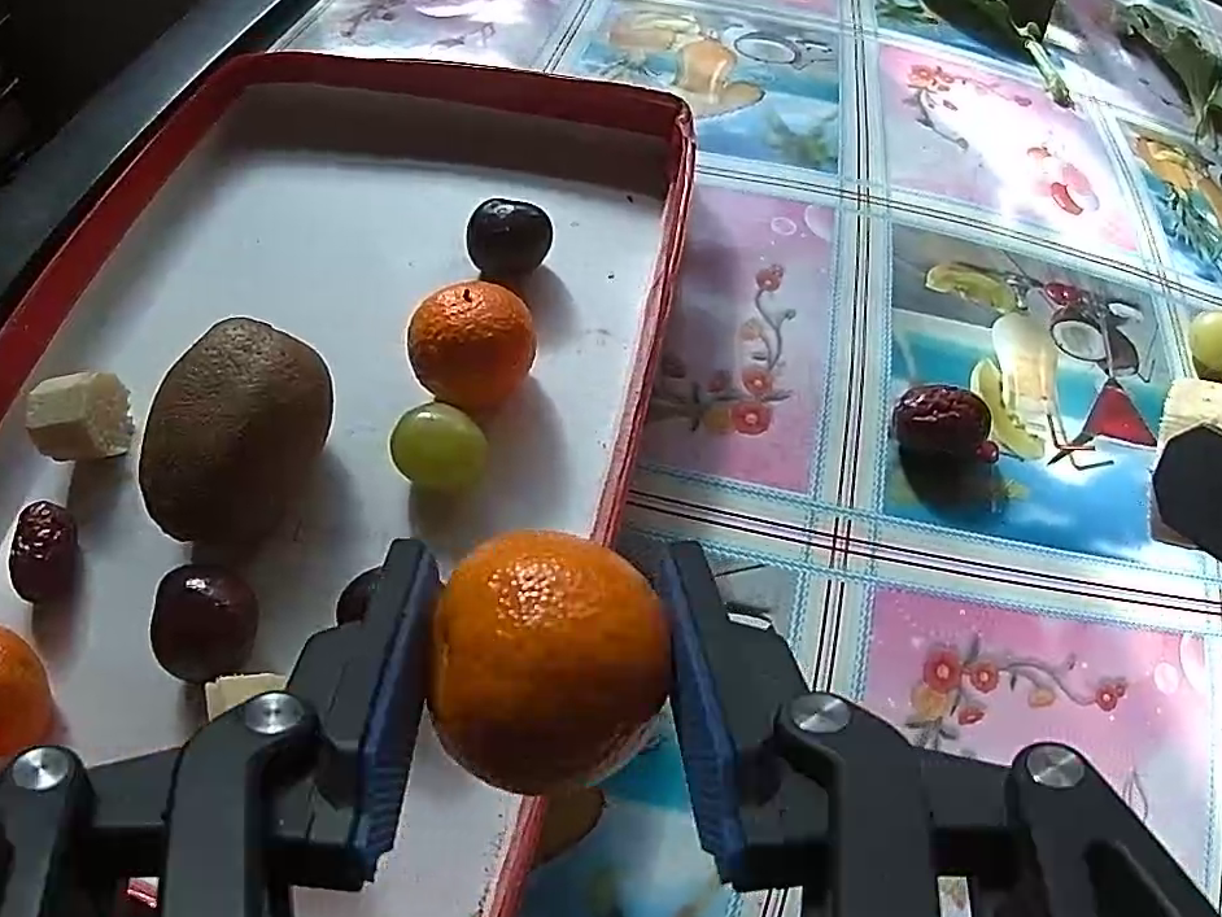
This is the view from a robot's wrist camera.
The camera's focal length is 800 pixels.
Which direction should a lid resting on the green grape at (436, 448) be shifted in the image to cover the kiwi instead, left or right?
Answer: left
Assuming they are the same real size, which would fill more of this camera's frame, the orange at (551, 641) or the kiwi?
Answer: the orange
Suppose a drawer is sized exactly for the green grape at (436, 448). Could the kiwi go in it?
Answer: no
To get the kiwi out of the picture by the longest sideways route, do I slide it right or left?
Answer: right
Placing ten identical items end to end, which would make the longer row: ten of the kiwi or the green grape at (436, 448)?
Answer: the kiwi
